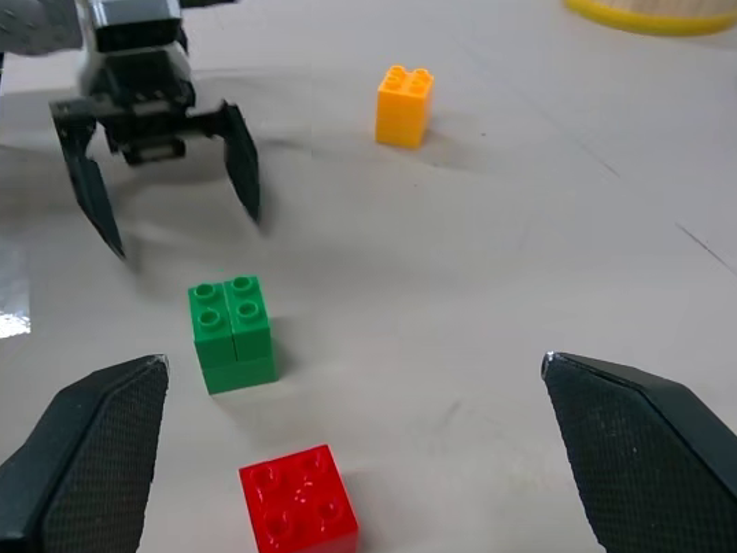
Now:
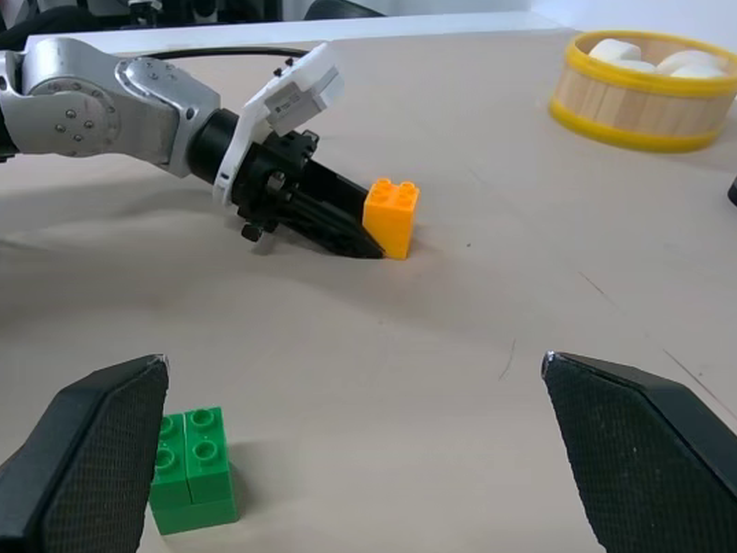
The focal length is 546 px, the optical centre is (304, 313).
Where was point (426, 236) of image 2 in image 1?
[440, 127]
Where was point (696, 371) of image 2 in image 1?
[707, 237]
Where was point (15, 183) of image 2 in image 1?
[28, 97]
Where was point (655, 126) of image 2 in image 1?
[675, 8]
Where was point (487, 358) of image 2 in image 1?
[504, 234]
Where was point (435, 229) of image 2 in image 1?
[449, 120]
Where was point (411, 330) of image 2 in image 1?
[429, 212]
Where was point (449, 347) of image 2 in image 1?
[467, 226]
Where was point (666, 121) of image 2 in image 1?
[687, 0]
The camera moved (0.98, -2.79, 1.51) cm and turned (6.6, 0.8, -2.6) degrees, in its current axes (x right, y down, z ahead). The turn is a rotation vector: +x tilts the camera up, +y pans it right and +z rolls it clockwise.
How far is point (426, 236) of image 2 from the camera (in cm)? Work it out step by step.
Same point in image 1: (440, 127)
Lens distortion: small
Without the rotation = (440, 127) rotated by (-6.6, -0.8, 2.6) degrees = (434, 201)
Disparity in y = 201 - 236 = -35 px
Pixels from centre = 201 - 313 = -112 px
Depth = (focal length · move down - pixels from centre · move ahead) / disparity = (546 · (-2.79) - (-112) · 1.51) / (-35) = (-1523.34 - (-169.12)) / (-35) = -1354.22 / (-35) = 38.7 cm
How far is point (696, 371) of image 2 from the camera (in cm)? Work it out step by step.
Same point in image 1: (707, 237)
Lens distortion: small
Without the rotation = (707, 237) rotated by (-6.6, -0.8, 2.6) degrees = (694, 319)
Disparity in y = 319 - 371 = -52 px
Pixels from centre = 319 - 313 = 6 px
Depth = (focal length · move down - pixels from centre · move ahead) / disparity = (546 · (-2.79) - 6 · 1.51) / (-52) = (-1523.34 - 9.06) / (-52) = -1532.4 / (-52) = 29.5 cm
